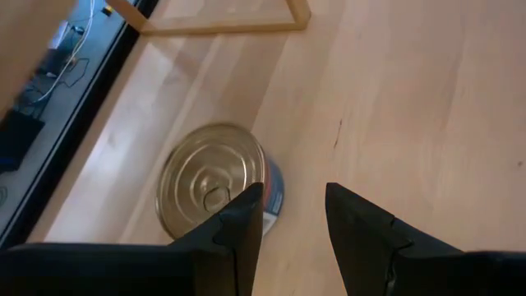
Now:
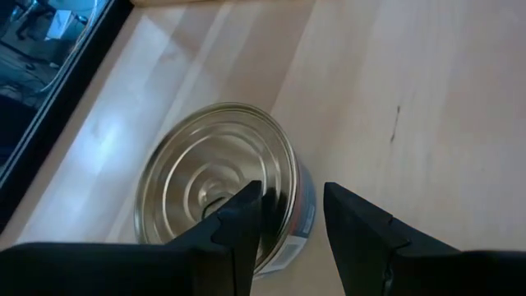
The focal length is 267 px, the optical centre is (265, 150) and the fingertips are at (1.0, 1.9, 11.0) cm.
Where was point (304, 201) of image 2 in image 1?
[272, 189]
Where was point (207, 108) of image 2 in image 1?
[205, 125]
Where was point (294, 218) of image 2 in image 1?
[265, 200]
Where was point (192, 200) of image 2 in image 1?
[196, 190]
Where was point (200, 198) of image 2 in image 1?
[201, 188]
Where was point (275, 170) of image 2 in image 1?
[252, 169]
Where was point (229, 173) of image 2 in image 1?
[221, 171]
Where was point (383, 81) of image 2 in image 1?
[332, 101]
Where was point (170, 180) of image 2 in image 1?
[180, 178]
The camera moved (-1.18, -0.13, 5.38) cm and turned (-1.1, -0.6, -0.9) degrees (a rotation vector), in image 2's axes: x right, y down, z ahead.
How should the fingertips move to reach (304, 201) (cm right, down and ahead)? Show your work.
Same point in image 1: (272, 189)
Lens distortion: small
With the camera's turn undone = (272, 189) rotated by (1.1, 0.6, 0.9) degrees = (274, 184)
Disparity in x = 274 − 304 = -30 px
Pixels from centre = 274 − 265 = 9 px
Depth = (focal length × move right − pixels from centre × move ahead) ÷ disparity = (267 × (-1.18) − 9 × 5.38) ÷ (-30) = (-315.06 − 48.42) ÷ (-30) = -363.48 ÷ (-30) = 12.1 cm
Right of the camera = (x − centre x) × depth ÷ focal length = (304 − 265) × 12.1 ÷ 267 = 1.8 cm
Down from the camera = (y − centre y) × depth ÷ focal length = (201 − 150) × 12.1 ÷ 267 = 2.3 cm
Offset = (right, down, depth) − fingertips = (1.8, 2.3, 12.1) − (1.0, 1.9, 11.0) = (0.8, 0.4, 1.1) cm
Is that point where the fingertips would close? maybe
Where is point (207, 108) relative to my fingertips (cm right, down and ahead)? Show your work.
Same point in image 1: (205, 125)
Lens distortion: small
With the camera's turn undone = (205, 125) rotated by (1.1, 0.6, 0.9) degrees = (208, 119)
Disparity in y = 119 − 108 = 11 px
Pixels from centre = 119 − 150 = -31 px
Depth = (focal length × move down − pixels from centre × move ahead) ÷ disparity = (267 × (-0.13) − (-31) × 5.38) ÷ 11 = (-34.71 − (-166.78)) ÷ 11 = 132.07 ÷ 11 = 12.0 cm
Right of the camera = (x − centre x) × depth ÷ focal length = (207 − 265) × 12.0 ÷ 267 = -2.6 cm
Down from the camera = (y − centre y) × depth ÷ focal length = (108 − 150) × 12.0 ÷ 267 = -1.9 cm
Offset = (right, down, depth) − fingertips = (-2.6, -1.9, 12.0) − (1.0, 1.9, 11.0) = (-3.6, -3.8, 1.0) cm
Is that point where the fingertips would close? no
